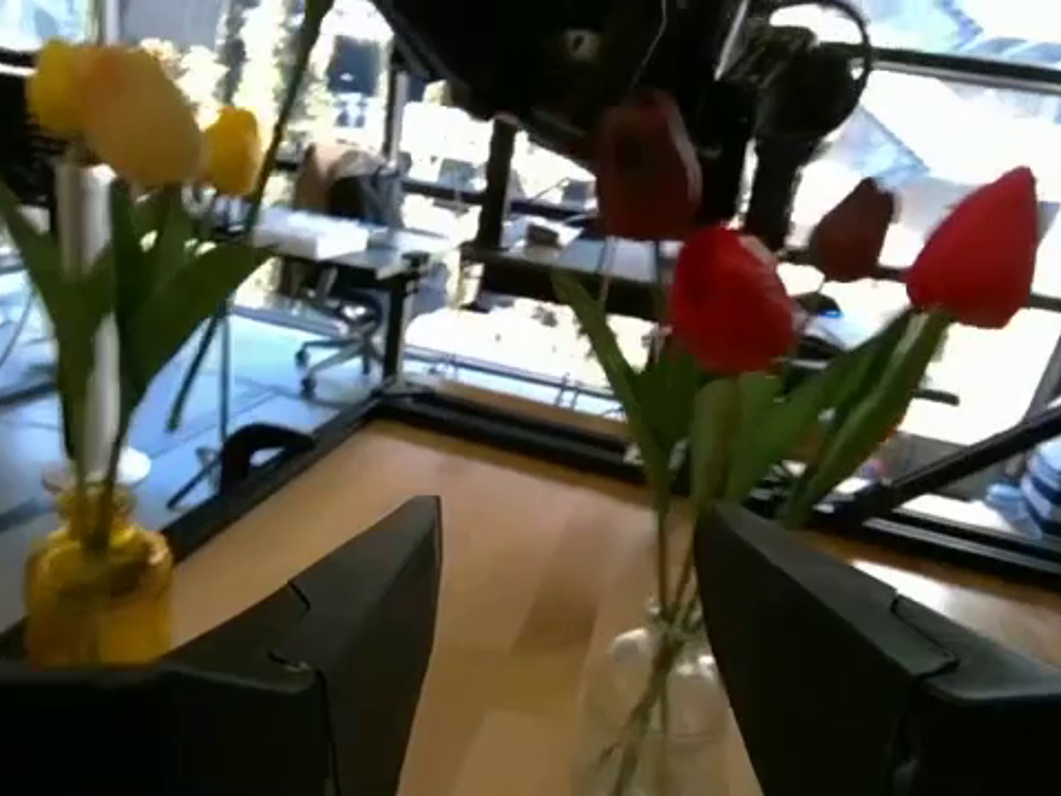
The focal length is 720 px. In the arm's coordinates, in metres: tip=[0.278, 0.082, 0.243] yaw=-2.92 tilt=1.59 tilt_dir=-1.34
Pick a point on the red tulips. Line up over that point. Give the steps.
Red tulips: pixel (732, 299)
Where the gripper would land: below the image
Offset right in the image ≈ 0.043 m
Offset up in the image ≈ 0.083 m
Image right, in the arm's axes = (cos(yaw), sin(yaw)) = (cos(-2.92), sin(-2.92)) = (-0.976, -0.220)
Image up, in the arm's axes = (-sin(yaw), cos(yaw)) = (0.220, -0.976)
Move = offset right * image right + offset up * image up = 0.043 * (-0.976, -0.220) + 0.083 * (0.220, -0.976) = (-0.024, -0.090) m
Goal = tip + move = (0.278, 0.082) + (-0.024, -0.090) = (0.254, -0.008) m
Length of the move = sqrt((-0.024)^2 + (-0.090)^2) = 0.093 m
Lined up before the move (within 0.02 m)? 0.093 >= 0.02, so no
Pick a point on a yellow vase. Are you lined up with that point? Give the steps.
Yellow vase: pixel (100, 580)
Where the gripper would land: below the image
Offset right in the image ≈ -0.183 m
Offset up in the image ≈ 0.195 m
Image right, in the arm's axes = (cos(yaw), sin(yaw)) = (cos(-2.92), sin(-2.92)) = (-0.976, -0.220)
Image up, in the arm's axes = (-sin(yaw), cos(yaw)) = (0.220, -0.976)
Move = offset right * image right + offset up * image up = -0.183 * (-0.976, -0.220) + 0.195 * (0.220, -0.976) = (0.222, -0.150) m
Goal = tip + move = (0.278, 0.082) + (0.222, -0.150) = (0.500, -0.068) m
Length of the move = sqrt(0.222^2 + (-0.150)^2) = 0.268 m
Lined up (within 0.02 m)? 0.268 >= 0.02, so no
